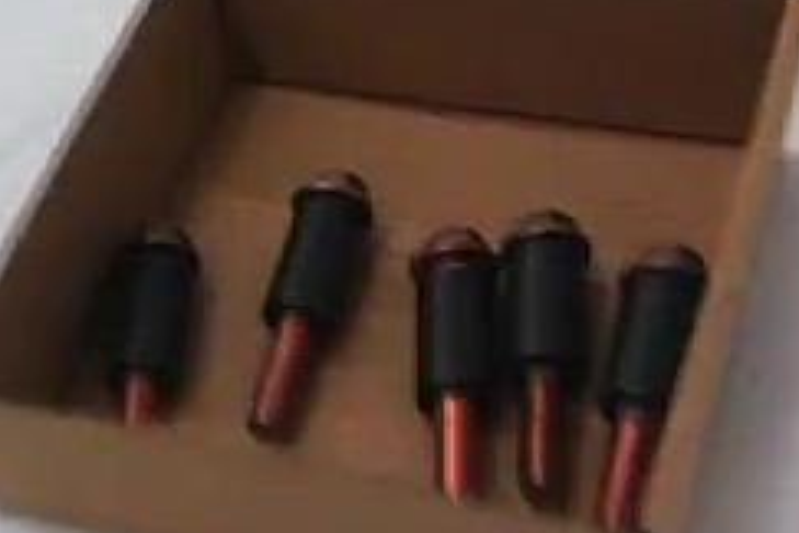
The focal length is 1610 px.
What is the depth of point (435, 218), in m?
0.401
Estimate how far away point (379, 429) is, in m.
0.364
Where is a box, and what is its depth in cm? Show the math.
Location: (281, 505)
Edges: (51, 165), (738, 330)
Size in pixels = sqrt((738 - 51)**2 + (330 - 165)**2) = 707 px
True size ~ 15.3 cm
Distance from the camera = focal length * true size / size in pixels = 1610 * 15.3 / 707 = 34.8 cm
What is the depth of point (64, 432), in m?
0.328
